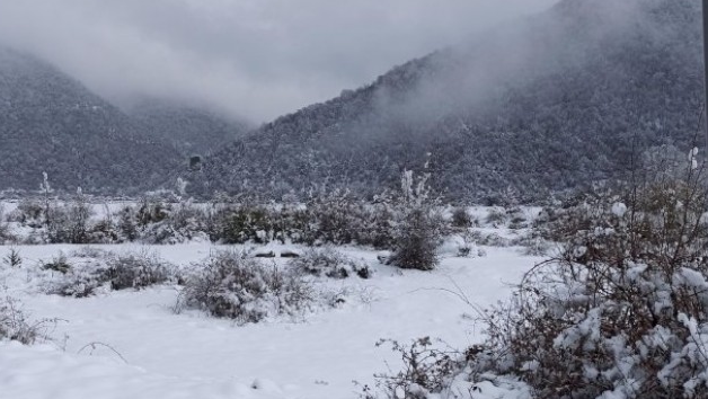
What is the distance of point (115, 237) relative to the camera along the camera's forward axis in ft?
48.6

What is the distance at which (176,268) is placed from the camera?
9923mm

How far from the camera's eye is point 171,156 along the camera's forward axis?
51791mm

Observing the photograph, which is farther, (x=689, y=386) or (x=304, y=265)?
(x=304, y=265)

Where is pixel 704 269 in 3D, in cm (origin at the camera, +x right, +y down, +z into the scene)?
(202, 41, 344)

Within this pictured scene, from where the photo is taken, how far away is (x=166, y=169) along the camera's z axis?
1841 inches

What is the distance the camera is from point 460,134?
33.6 meters

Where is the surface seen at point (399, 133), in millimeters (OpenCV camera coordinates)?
(2919, -4258, 37245)

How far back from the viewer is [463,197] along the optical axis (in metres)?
27.6

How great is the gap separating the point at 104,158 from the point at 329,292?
4119 cm

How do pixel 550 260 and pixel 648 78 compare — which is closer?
pixel 550 260

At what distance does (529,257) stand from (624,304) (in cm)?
971

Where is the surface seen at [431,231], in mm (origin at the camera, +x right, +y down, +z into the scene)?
(1553, 649, 11719)

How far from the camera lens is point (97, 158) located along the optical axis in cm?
4458

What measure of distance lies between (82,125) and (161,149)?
285 inches

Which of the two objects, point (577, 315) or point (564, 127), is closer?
point (577, 315)

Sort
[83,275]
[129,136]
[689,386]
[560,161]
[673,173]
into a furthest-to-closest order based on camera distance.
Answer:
[129,136] > [560,161] > [83,275] > [673,173] > [689,386]

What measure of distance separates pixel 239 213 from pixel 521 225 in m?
9.79

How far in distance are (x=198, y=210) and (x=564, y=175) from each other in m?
17.6

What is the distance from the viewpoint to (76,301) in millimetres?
8433

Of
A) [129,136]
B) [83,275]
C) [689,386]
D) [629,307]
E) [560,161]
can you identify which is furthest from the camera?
[129,136]

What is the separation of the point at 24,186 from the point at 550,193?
34.8 m

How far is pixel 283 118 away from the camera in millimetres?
43241
